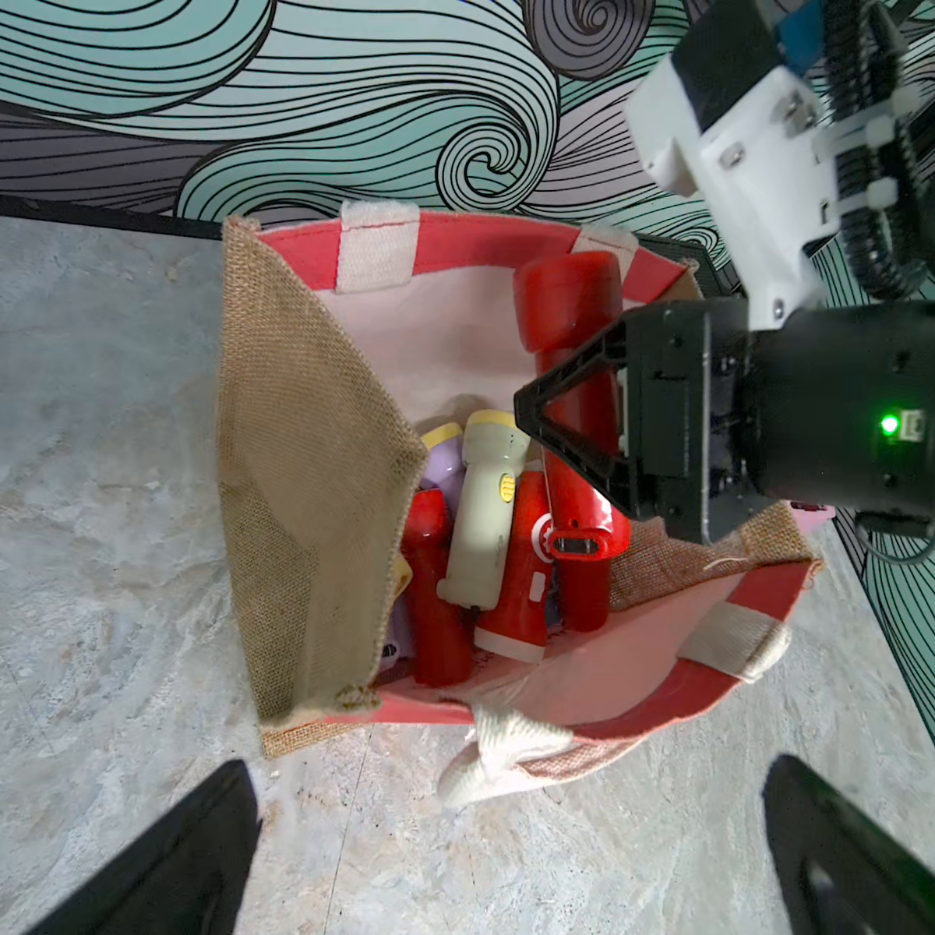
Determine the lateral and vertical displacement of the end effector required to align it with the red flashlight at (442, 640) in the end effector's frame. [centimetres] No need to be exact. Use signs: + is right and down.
[-4, 15]
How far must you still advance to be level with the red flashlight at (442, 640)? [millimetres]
196
